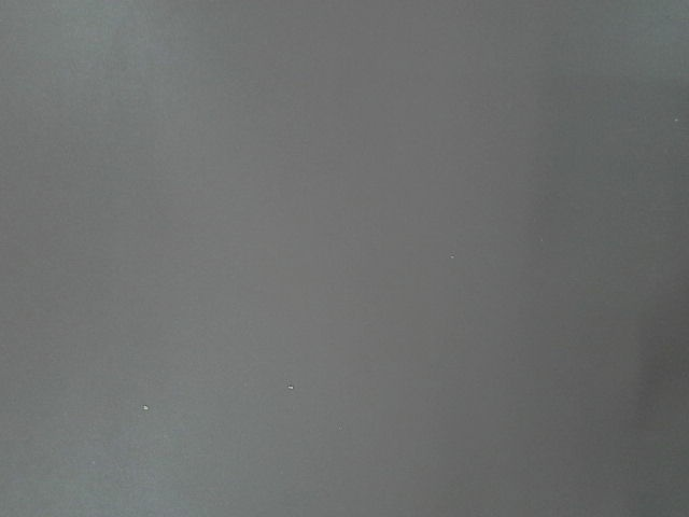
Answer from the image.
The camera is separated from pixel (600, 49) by 35.8 cm.
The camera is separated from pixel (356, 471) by 36.4 cm.
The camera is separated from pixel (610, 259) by 35.7 cm.
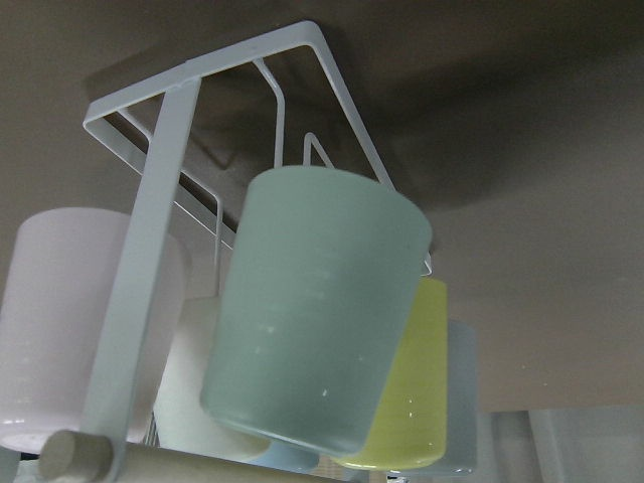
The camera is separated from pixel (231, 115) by 24.8 cm.
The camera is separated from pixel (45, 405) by 15.9 cm.
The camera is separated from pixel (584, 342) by 53.6 cm.
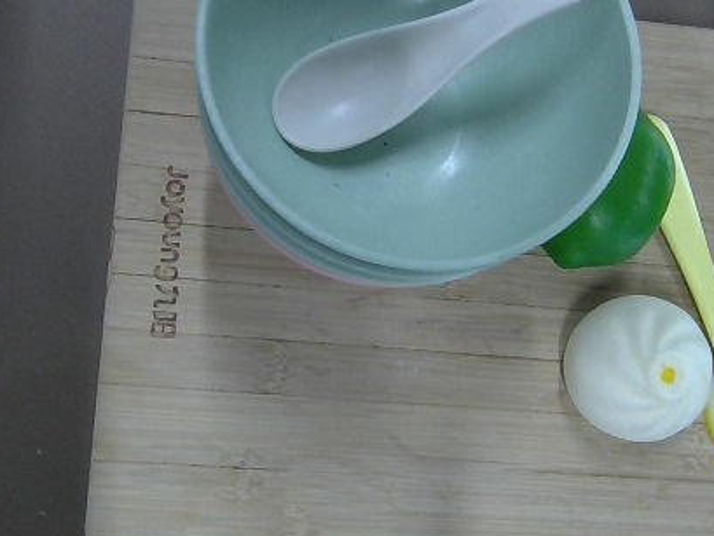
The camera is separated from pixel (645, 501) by 36.3 cm.
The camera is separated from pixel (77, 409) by 33.1 cm.
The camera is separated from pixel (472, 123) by 29.8 cm.
